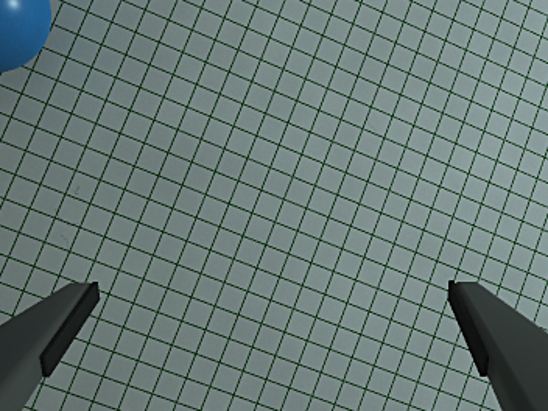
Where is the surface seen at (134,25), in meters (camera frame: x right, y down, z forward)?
(-0.061, -0.079, 0.281)

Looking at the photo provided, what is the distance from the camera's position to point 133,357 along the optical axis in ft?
0.900

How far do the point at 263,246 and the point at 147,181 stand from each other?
5.9 cm

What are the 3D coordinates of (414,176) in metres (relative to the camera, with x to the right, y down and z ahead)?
(0.066, -0.013, 0.291)

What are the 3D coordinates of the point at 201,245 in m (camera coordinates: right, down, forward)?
(-0.032, 0.017, 0.279)

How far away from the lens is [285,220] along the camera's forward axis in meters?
0.284

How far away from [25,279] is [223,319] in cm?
8.5

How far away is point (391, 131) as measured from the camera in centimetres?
29.1

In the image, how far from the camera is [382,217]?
288mm

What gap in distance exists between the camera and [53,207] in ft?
0.899

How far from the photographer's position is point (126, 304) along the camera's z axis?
0.903 feet

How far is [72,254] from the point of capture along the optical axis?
27.4 centimetres

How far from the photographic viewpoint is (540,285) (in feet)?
0.966

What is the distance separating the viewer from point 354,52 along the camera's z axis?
0.290 meters
